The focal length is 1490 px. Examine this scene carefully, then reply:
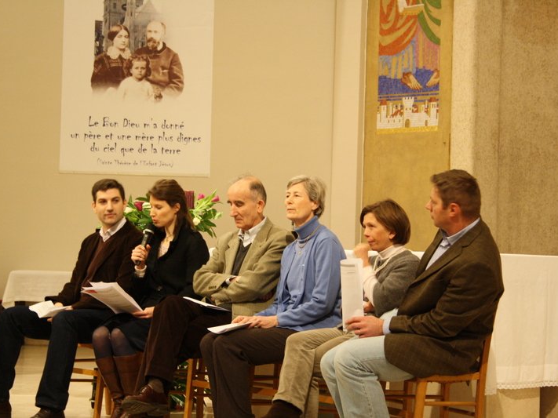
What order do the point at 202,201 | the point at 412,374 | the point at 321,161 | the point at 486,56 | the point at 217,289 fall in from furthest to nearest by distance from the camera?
the point at 321,161
the point at 486,56
the point at 202,201
the point at 217,289
the point at 412,374

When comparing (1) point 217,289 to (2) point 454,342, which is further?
(1) point 217,289

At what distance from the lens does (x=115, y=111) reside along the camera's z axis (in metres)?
14.1

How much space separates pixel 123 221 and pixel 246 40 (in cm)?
601

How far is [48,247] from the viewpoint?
14217 millimetres

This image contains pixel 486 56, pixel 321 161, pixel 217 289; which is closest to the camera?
pixel 217 289

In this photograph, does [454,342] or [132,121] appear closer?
[454,342]

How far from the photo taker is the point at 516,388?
6.98 meters

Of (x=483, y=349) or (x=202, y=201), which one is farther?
(x=202, y=201)

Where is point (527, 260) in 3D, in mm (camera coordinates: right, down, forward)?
(1180, 246, 7079)

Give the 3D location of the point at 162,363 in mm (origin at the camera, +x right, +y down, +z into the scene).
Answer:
(-553, 731, 7045)

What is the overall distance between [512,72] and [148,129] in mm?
4308

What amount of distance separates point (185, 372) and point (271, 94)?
6.15m

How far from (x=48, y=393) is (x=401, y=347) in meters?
2.34

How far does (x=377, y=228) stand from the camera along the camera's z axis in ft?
21.1

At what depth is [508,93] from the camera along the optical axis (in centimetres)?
1102

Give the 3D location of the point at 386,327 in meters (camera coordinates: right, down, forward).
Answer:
(0.43, 0.48, 6.03)

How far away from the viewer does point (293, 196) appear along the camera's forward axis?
7104 mm

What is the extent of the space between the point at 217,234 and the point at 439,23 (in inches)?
136

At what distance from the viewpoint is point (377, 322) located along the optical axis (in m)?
6.06

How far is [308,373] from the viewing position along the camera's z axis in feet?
20.7

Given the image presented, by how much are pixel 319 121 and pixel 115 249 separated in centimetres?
609

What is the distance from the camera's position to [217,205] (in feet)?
45.8
